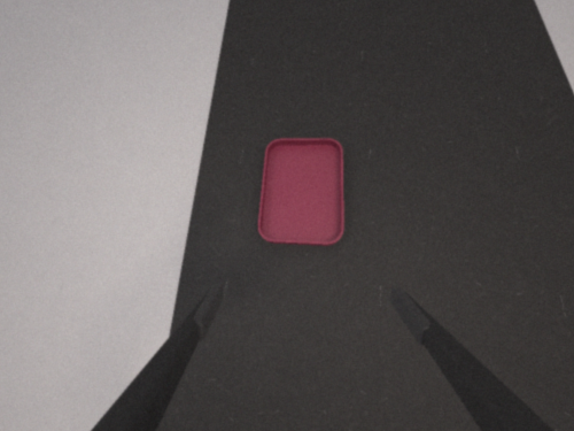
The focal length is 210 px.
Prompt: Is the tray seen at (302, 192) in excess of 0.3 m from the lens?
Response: Yes

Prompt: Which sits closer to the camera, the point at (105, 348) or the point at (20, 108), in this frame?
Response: The point at (105, 348) is the nearer one.

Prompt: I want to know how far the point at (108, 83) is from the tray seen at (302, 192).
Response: Roughly 2.08 m in a straight line.

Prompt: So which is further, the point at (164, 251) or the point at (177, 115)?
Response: Probably the point at (177, 115).

